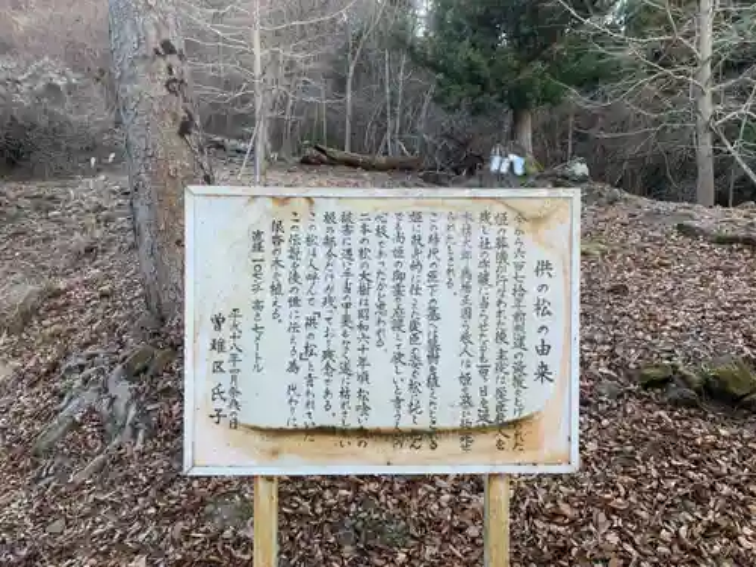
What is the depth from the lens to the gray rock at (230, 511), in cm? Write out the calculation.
Opposite edges: (203, 511), (251, 511)
True span across the line of sight: about 22.8 cm
Span in the image = 251 - 203 = 48 px
Focal length: about 660 px
Depth = focal length * true span / span in the image = 660 * 22.8 / 48 = 313.5 cm
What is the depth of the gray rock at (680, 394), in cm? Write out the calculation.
Opposite edges: (664, 393), (700, 399)
True span across the line of sight: about 20.9 cm
Span in the image = sqrt((700 - 664)^2 + (399 - 393)^2) = 36 px
Depth = focal length * true span / span in the image = 660 * 20.9 / 36 = 383.2 cm
